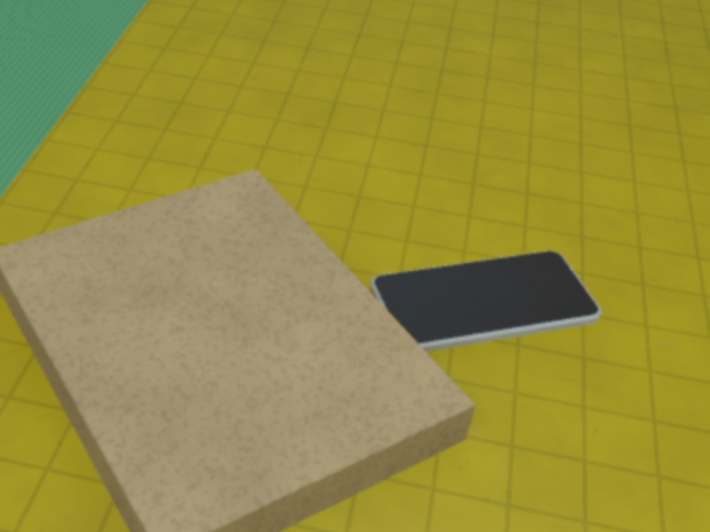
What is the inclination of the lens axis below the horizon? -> 41 deg
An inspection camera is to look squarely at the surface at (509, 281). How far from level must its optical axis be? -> 90 deg
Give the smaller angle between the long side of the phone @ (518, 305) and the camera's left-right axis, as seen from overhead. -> 18 deg
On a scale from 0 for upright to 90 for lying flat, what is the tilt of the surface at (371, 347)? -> 90 deg
